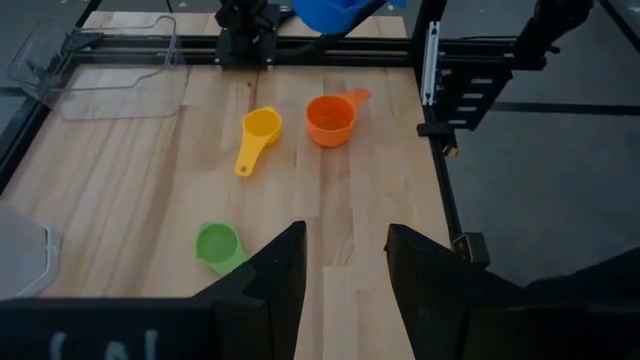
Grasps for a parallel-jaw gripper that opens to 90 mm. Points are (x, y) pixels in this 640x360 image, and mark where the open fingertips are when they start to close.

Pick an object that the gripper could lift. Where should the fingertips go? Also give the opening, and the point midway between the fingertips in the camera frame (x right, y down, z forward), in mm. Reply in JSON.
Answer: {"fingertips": [[196, 268], [246, 233]], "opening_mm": 85, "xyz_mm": [-148, 99, 478]}

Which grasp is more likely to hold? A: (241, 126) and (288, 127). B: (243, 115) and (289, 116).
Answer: A

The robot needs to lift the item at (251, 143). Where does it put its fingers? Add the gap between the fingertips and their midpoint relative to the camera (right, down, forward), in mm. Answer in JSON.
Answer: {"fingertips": [[239, 137], [283, 145]], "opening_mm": 82, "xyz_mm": [-109, -77, 583]}

